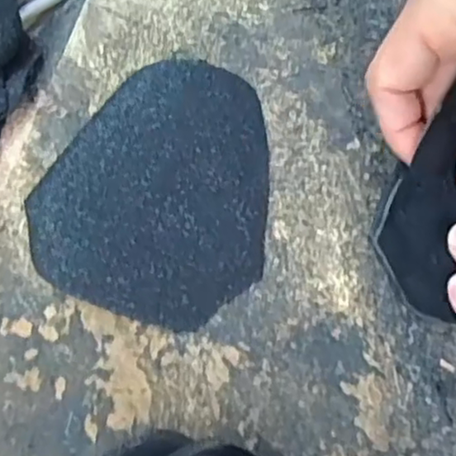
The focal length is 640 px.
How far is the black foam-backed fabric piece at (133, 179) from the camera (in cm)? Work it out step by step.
Edge pixels: (176, 58), (177, 333)
Actual size ≈ 10.7 cm
Apparent size = √((177 − 176)² + (333 − 58)²) = 275 px
Depth = focal length × actual size ÷ apparent size = 640 × 10.7 ÷ 275 = 24.9 cm
